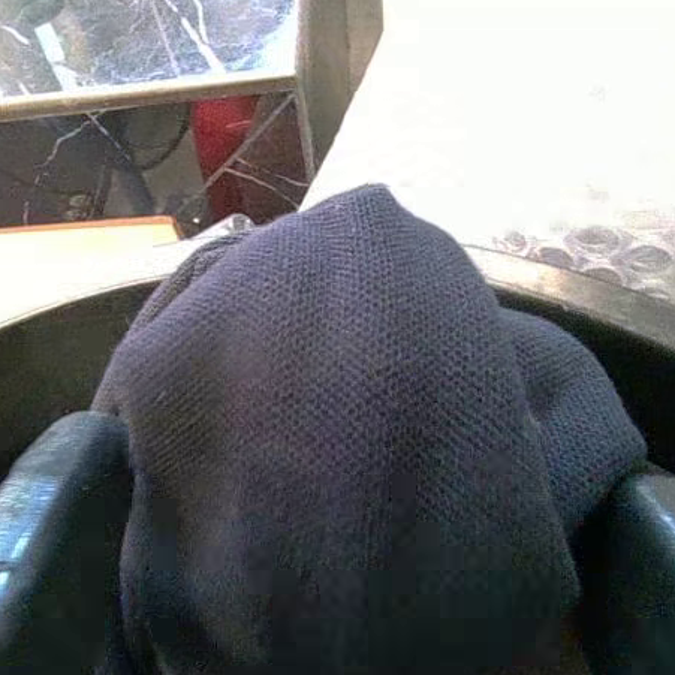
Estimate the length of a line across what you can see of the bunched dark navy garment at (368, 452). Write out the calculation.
True size ≈ 7.0 cm
Edges: (133, 483), (630, 419)
Size in the image = √((630 - 133)² + (483 - 419)²) = 501 px
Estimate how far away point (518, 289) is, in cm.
11.4
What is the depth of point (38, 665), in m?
0.06
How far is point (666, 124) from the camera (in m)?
0.10
